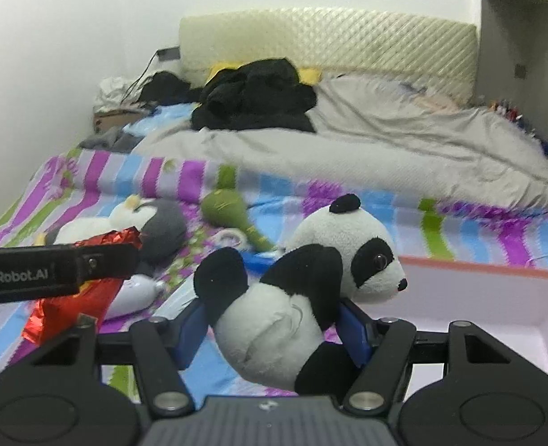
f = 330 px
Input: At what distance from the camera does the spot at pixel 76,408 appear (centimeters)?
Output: about 4.7 cm
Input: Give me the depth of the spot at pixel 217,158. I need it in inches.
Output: about 31.9 in
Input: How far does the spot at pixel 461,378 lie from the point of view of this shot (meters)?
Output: about 0.057 m
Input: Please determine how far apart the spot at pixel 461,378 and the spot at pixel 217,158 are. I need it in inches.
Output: about 31.5 in
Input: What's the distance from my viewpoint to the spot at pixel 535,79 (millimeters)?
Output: about 1448 mm
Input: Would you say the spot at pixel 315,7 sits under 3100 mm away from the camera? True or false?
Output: true
